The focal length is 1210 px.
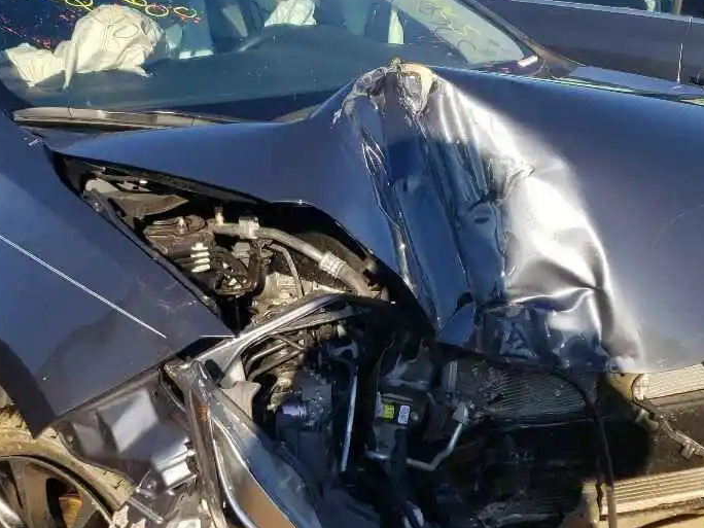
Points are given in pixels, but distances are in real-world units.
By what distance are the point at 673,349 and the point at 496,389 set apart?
421mm

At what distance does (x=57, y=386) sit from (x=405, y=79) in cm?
88

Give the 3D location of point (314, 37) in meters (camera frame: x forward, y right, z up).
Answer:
(3.25, -0.10, 0.61)

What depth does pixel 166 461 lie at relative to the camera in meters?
2.15

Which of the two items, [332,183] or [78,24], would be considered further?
[78,24]

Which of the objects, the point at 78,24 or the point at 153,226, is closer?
the point at 153,226

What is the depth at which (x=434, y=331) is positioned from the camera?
2138mm

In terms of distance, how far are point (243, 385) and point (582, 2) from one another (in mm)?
3430

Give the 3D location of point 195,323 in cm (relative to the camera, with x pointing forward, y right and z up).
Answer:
(215, -28, -11)

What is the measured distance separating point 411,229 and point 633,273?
401mm

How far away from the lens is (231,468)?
6.79 ft

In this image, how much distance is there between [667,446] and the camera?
8.19 feet

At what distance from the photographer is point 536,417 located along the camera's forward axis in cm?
241

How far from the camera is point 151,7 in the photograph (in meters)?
3.07

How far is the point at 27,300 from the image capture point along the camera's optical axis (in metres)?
2.33

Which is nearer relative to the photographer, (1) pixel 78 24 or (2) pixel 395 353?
(2) pixel 395 353

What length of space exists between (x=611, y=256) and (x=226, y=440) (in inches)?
29.7

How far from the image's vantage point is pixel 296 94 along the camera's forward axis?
2.90 meters

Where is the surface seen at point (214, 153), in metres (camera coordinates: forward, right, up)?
(2.26, -0.26, 0.21)

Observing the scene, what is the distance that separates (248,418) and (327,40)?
1.43 metres

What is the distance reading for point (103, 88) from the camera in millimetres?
2773
